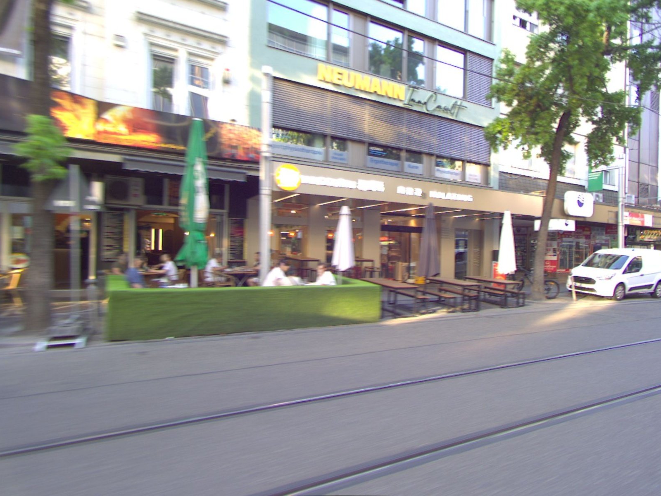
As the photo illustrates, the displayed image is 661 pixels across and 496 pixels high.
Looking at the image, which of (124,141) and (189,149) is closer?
(189,149)

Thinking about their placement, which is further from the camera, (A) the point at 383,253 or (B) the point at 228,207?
(A) the point at 383,253

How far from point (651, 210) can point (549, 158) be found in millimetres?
11857

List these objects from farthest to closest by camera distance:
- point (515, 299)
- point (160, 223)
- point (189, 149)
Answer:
point (160, 223)
point (515, 299)
point (189, 149)

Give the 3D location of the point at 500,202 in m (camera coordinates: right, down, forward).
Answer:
(6.52, -1.67, 15.38)

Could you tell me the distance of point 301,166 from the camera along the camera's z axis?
11583mm

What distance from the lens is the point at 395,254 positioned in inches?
675

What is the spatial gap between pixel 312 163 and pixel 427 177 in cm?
660

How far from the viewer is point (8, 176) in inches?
422

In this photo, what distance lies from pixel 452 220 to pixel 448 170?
6.81ft

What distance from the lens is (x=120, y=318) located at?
22.8 feet

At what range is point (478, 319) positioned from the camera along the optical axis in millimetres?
9097

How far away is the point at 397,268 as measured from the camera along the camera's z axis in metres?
18.7

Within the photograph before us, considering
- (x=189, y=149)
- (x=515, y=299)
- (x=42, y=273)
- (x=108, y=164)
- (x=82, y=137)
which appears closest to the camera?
(x=42, y=273)

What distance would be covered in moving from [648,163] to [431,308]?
23804 millimetres

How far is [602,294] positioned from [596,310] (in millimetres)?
4917

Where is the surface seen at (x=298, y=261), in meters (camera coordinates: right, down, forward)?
(-1.14, 0.45, 14.84)

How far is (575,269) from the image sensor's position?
49.2ft

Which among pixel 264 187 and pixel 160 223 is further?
pixel 160 223

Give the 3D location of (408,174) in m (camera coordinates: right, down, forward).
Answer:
(3.13, -2.82, 16.16)

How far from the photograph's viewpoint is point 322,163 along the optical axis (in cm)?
1194

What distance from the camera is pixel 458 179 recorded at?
17399 millimetres

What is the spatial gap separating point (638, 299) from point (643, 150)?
16.4 metres
